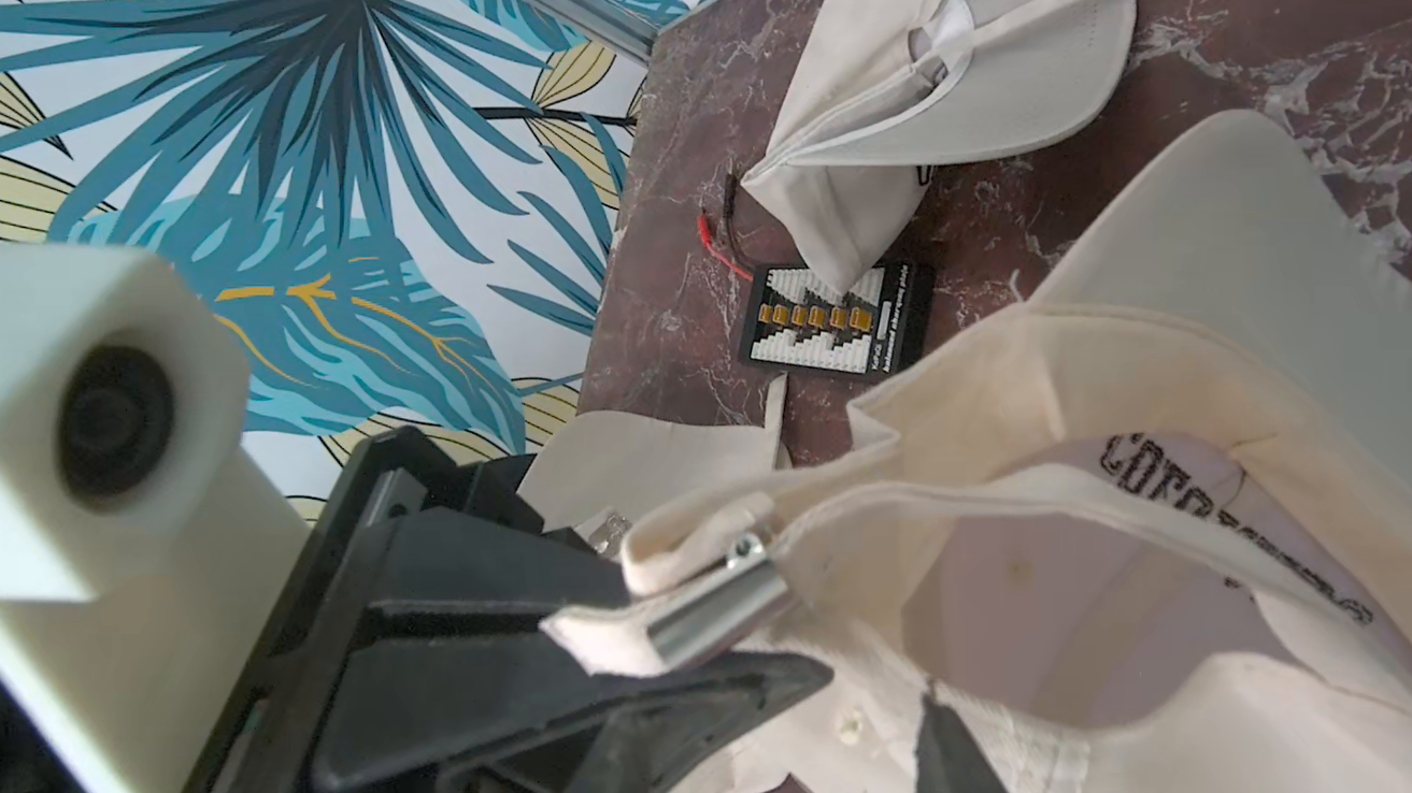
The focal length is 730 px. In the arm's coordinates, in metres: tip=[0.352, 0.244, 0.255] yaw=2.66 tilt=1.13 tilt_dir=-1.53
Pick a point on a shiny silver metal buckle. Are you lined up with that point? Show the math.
Shiny silver metal buckle: at (722, 593)
Spot straight below the gripper: (1308, 716)
Offset right in the picture ≈ -0.013 m
Offset up in the picture ≈ 0.019 m
Picture right, in the arm's axes = (cos(yaw), sin(yaw)) = (cos(2.66), sin(2.66)) = (-0.886, 0.463)
Picture up, in the arm's axes = (-sin(yaw), cos(yaw)) = (-0.463, -0.886)
Move = offset right · picture right + offset up · picture up = -0.013 · (-0.886, 0.463) + 0.019 · (-0.463, -0.886) = (0.003, -0.023) m
Target = tip + move = (0.352, 0.244) + (0.003, -0.023) = (0.355, 0.221) m
Length of the move = √(0.003² + (-0.023)²) = 0.023 m
Lined up (within 0.02 m)? 0.023 ≥ 0.02, so no
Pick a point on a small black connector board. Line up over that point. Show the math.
Small black connector board: at (835, 327)
Spot straight below the gripper: (1308, 716)
Offset right in the picture ≈ -0.187 m
Offset up in the picture ≈ 0.192 m
Picture right, in the arm's axes = (cos(yaw), sin(yaw)) = (cos(2.66), sin(2.66)) = (-0.886, 0.463)
Picture up, in the arm's axes = (-sin(yaw), cos(yaw)) = (-0.463, -0.886)
Move = offset right · picture right + offset up · picture up = -0.187 · (-0.886, 0.463) + 0.192 · (-0.463, -0.886) = (0.077, -0.257) m
Target = tip + move = (0.352, 0.244) + (0.077, -0.257) = (0.429, -0.013) m
Length of the move = √(0.077² + (-0.257)²) = 0.268 m
Lined up to begin with (within 0.02 m)? 0.268 ≥ 0.02, so no
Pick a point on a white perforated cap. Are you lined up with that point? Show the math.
White perforated cap: at (969, 42)
Spot straight below the gripper: (1308, 716)
Offset right in the picture ≈ -0.063 m
Offset up in the picture ≈ 0.295 m
Picture right, in the arm's axes = (cos(yaw), sin(yaw)) = (cos(2.66), sin(2.66)) = (-0.886, 0.463)
Picture up, in the arm's axes = (-sin(yaw), cos(yaw)) = (-0.463, -0.886)
Move = offset right · picture right + offset up · picture up = -0.063 · (-0.886, 0.463) + 0.295 · (-0.463, -0.886) = (-0.081, -0.291) m
Target = tip + move = (0.352, 0.244) + (-0.081, -0.291) = (0.271, -0.047) m
Length of the move = √((-0.081)² + (-0.291)²) = 0.302 m
Lined up (within 0.02 m)? 0.302 ≥ 0.02, so no
